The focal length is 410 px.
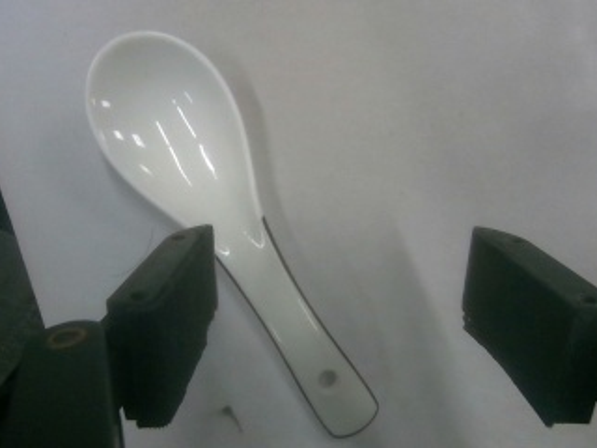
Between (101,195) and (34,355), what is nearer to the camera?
(34,355)

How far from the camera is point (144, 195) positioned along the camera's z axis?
0.406 ft

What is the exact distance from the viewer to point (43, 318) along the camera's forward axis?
0.131m

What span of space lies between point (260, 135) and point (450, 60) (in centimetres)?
7.1

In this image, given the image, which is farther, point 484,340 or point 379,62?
point 379,62

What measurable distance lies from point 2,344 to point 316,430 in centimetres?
14.4

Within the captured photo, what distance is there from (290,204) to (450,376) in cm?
7.5

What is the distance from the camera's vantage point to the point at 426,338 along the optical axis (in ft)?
0.419

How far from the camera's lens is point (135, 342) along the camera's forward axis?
2.61 inches

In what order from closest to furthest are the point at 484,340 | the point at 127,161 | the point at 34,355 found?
the point at 34,355
the point at 484,340
the point at 127,161

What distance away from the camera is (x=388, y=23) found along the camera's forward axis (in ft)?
0.467

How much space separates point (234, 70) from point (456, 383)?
127 mm

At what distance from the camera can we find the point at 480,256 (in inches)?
3.41

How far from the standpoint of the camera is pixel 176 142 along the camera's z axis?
12.4cm

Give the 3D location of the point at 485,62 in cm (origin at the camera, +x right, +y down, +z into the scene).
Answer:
(6.5, -5.6, 13.9)

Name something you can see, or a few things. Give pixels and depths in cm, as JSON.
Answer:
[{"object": "white ceramic spoon", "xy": [217, 219], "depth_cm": 12.2}]

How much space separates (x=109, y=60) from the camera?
0.385 ft

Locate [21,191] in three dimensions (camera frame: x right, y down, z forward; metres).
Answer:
(-0.093, -0.011, 0.137)
